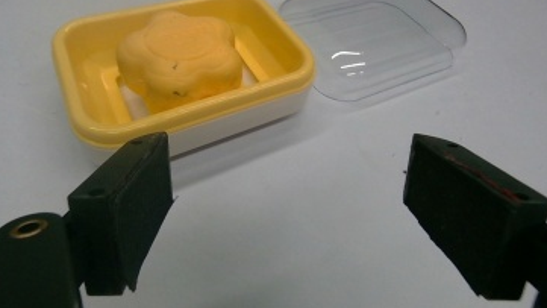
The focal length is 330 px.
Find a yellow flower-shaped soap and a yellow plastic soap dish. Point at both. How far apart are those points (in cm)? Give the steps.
Yellow flower-shaped soap: pixel (179, 58), depth ≈ 15.9 cm
Yellow plastic soap dish: pixel (238, 114), depth ≈ 16.7 cm
Difference in the image plane ≈ 3.9 cm
Depth difference = 16.7 - 15.9 = 0.8 cm
Distance = √(difference in the image plane² + depth difference²) = √(3.9² + 0.8²) = 4.0 cm
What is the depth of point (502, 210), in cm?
6.3
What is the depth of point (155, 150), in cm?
8.4
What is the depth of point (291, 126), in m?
0.200
